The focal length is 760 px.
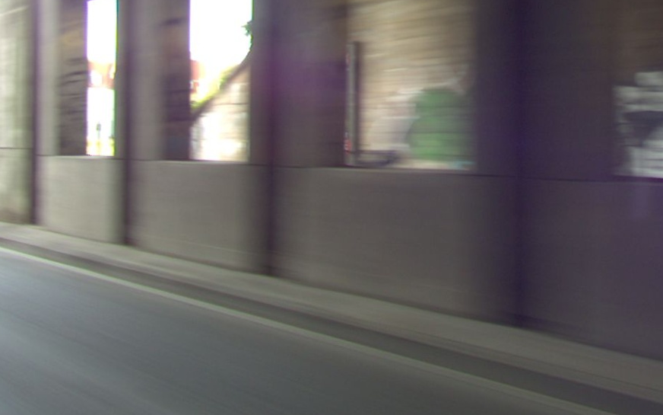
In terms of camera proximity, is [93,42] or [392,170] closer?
[392,170]

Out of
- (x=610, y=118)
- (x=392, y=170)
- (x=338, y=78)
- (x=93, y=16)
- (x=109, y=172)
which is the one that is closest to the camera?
(x=610, y=118)

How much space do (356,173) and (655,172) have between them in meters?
2.85

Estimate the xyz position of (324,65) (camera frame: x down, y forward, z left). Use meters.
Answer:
(-1.26, 6.98, 0.06)

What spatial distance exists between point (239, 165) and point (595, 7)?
14.3 feet

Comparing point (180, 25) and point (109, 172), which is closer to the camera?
point (180, 25)

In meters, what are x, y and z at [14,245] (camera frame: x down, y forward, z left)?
(0.44, 11.40, 4.22)

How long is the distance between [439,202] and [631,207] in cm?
167

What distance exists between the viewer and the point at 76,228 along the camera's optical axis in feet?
37.4

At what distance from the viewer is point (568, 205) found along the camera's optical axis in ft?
16.2

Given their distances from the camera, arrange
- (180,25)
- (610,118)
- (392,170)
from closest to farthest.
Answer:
(610,118)
(392,170)
(180,25)

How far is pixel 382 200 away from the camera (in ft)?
21.2

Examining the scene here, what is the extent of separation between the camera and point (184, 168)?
906cm

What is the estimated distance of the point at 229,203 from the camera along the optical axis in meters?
8.34

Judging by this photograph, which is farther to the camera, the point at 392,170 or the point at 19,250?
the point at 19,250

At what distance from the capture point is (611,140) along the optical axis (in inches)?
186

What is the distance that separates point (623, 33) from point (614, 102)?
440mm

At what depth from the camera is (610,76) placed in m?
4.67

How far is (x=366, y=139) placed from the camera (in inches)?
291

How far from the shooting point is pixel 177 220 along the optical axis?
9.21 m

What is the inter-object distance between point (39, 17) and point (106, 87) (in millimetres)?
2834

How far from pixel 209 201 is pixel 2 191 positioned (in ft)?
21.2

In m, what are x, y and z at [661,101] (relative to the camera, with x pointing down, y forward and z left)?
(-0.69, 4.92, -2.27)
